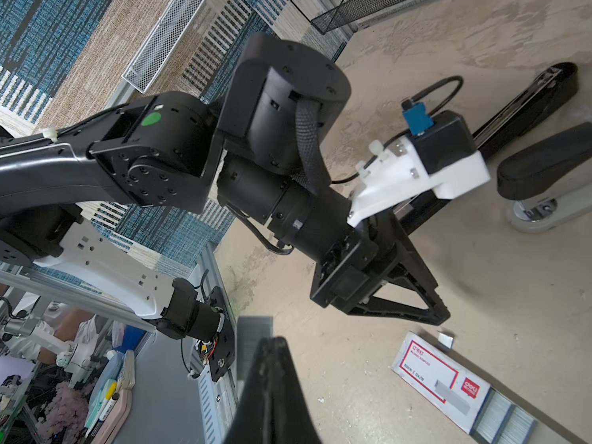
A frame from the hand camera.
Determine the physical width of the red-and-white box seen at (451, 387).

3.8 centimetres or so.

